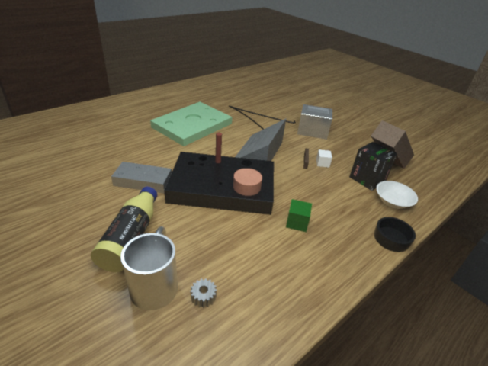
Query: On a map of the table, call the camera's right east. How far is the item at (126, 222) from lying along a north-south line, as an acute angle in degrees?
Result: 6
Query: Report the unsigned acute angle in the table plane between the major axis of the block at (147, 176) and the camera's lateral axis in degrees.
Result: 8
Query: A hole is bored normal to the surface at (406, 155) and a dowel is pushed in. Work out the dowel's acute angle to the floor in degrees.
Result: 0
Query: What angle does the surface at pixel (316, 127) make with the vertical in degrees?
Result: 0
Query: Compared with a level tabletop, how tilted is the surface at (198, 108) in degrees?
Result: 0
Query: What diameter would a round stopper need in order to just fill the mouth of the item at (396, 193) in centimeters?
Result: 7
